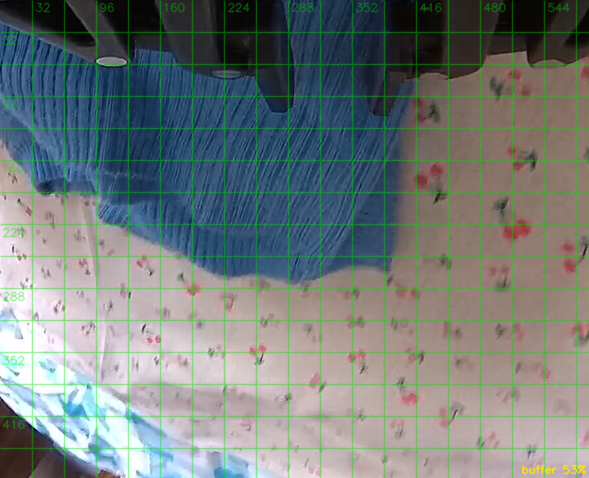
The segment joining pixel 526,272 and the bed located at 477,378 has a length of 8.4 cm.
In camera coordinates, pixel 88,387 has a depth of 64.5 cm.
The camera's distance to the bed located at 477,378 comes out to 26.3 cm.
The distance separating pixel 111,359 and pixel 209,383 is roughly 12.3 cm.
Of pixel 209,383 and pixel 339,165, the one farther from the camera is pixel 209,383.
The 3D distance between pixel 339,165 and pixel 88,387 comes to 58.2 cm.
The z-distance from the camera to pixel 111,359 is 44.9 cm.
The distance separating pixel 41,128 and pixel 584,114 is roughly 20.5 cm.
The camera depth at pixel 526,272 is 20.4 cm.
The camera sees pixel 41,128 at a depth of 19.9 cm.
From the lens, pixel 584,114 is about 15.3 cm away.
